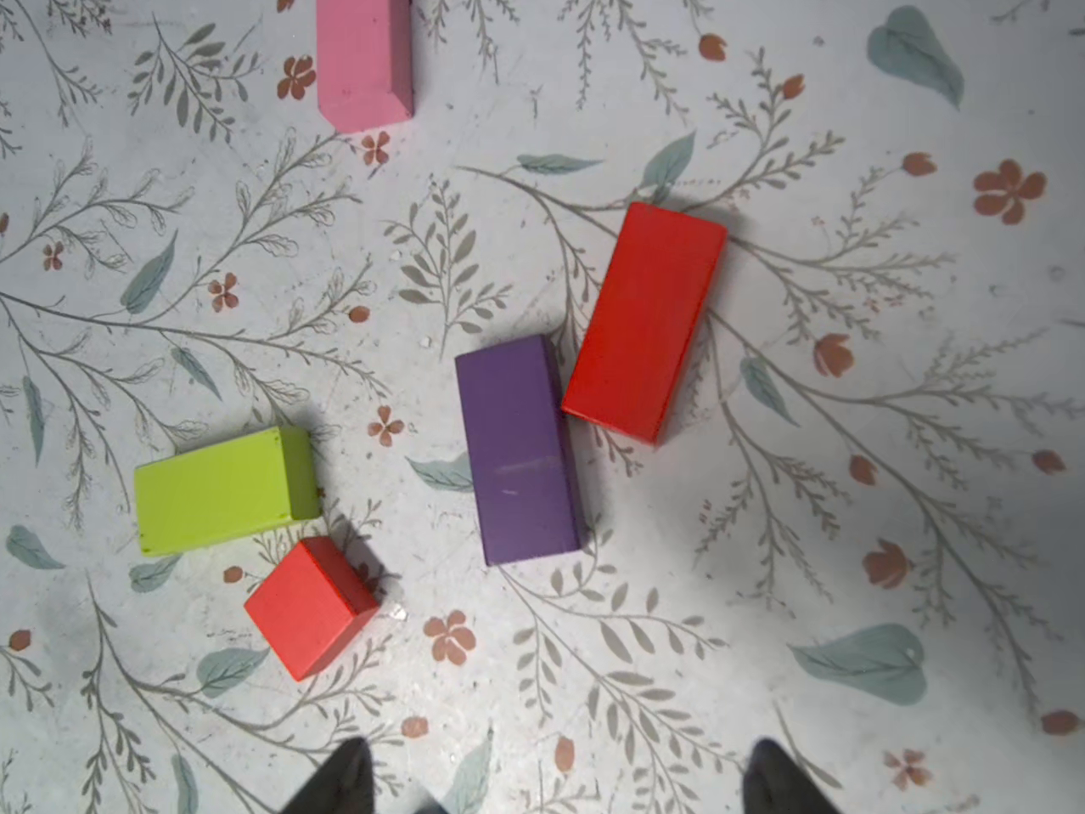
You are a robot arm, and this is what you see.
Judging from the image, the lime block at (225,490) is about 2.5 inches long.
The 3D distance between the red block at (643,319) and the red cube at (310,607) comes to 5.1 inches.
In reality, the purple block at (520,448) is 1.2 inches wide.
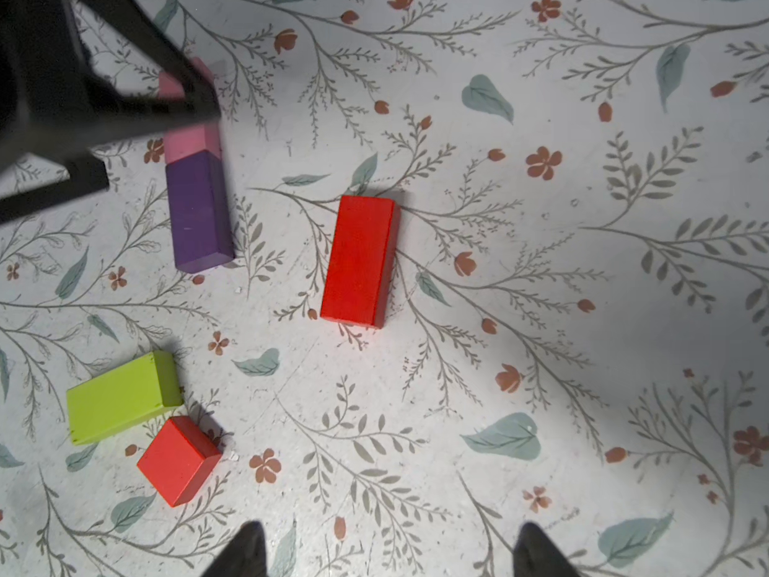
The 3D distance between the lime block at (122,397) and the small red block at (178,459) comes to 1.9 inches.
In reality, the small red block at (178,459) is 1.3 inches wide.
